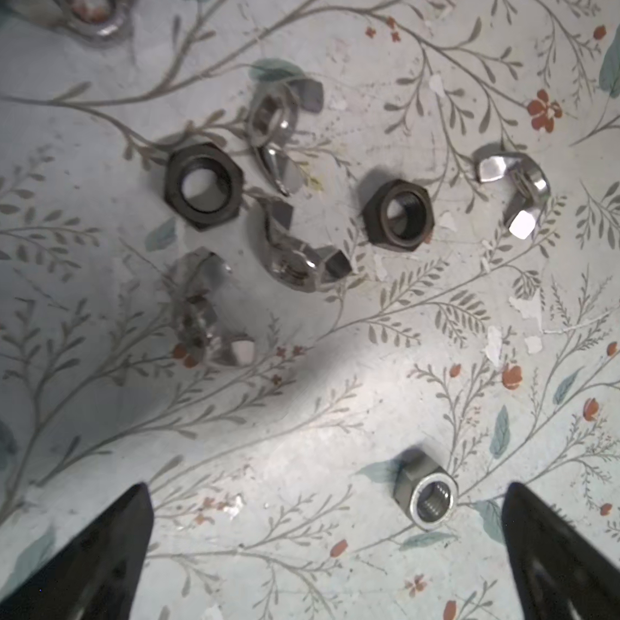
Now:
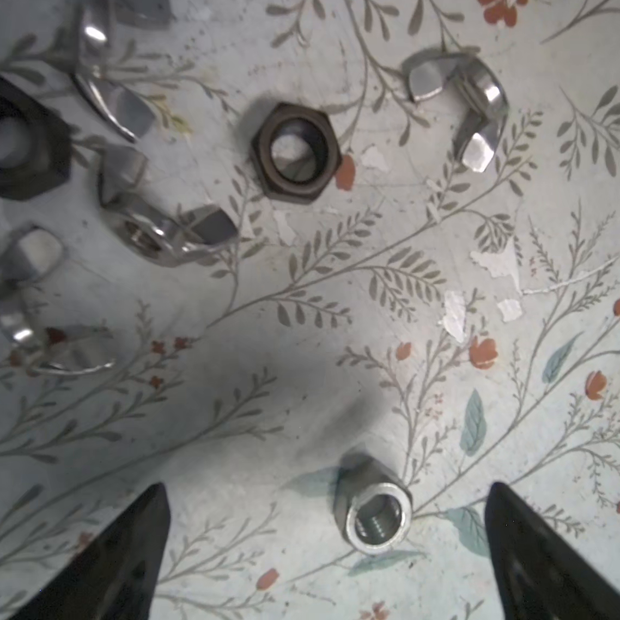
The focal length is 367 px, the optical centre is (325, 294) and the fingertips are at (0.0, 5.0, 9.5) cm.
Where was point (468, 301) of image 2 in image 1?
[504, 335]
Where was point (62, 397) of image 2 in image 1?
[207, 386]
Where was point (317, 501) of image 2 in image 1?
[382, 486]
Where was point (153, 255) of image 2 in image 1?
[297, 282]
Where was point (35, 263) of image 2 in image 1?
[212, 281]
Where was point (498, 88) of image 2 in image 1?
[545, 181]
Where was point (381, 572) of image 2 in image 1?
[423, 549]
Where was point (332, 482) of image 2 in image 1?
[394, 472]
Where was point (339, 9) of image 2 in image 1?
[433, 110]
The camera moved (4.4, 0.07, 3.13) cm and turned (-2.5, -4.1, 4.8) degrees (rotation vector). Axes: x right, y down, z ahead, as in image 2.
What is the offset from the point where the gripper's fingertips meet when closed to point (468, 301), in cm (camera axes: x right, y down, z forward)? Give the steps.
In image 1: (504, 335)
Lens distortion: small
With the camera's turn undone = (504, 335) rotated by (2.5, 4.1, -4.8) degrees = (539, 303)
Shift in x = 539 - 468 = 71 px
Pixels from centre = 539 - 325 = 214 px
Depth = (focal length × move right - pixels from centre × move ahead) / shift = (367 × 4.4 - 214 × 3.13) / 71 = (1614.8 - 669.82) / 71 = 944.98 / 71 = 13.3 cm
Right of the camera = (x - centre x) × depth / focal length = (468 - 325) × 13.3 / 367 = 5.2 cm
Down from the camera = (y - centre y) × depth / focal length = (301 - 294) × 13.3 / 367 = 0.3 cm
From the fingertips = (right, down, depth) - fingertips = (5.2, 0.3, 13.3) - (0.0, 5.0, 9.5) = (5.2, -4.7, 3.8) cm
Would closing now pinch that exact spot? no
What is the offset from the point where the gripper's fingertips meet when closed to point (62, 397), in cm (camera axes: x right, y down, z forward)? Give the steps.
In image 1: (207, 386)
Lens distortion: small
With the camera's turn undone = (207, 386) rotated by (2.5, 4.1, -4.8) degrees = (244, 376)
Shift in x = 244 - 62 = 182 px
Pixels from centre = 244 - 325 = -81 px
Depth = (focal length × move right - pixels from centre × move ahead) / shift = (367 × 4.4 - (-81) × 3.13) / 182 = (1614.8 - (-253.53)) / 182 = 1868.33 / 182 = 10.3 cm
Right of the camera ≈ -7.4 cm
Down from the camera ≈ 2.7 cm
From the fingertips = (right, down, depth) - fingertips = (-7.4, 2.7, 10.3) - (0.0, 5.0, 9.5) = (-7.4, -2.3, 0.8) cm
Would closing now pinch that exact spot? no
